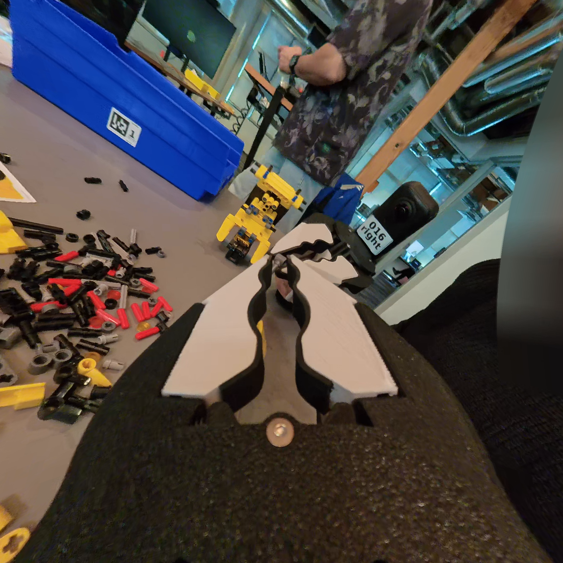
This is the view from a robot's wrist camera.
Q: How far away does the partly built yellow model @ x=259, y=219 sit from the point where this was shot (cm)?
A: 33.7 cm
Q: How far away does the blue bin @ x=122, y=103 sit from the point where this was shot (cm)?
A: 31.9 cm
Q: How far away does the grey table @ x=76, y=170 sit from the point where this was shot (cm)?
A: 25.2 cm
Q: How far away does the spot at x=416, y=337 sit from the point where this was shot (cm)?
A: 30.8 cm
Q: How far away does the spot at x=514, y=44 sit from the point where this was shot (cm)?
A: 183.0 cm
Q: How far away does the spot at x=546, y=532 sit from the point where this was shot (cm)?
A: 14.0 cm
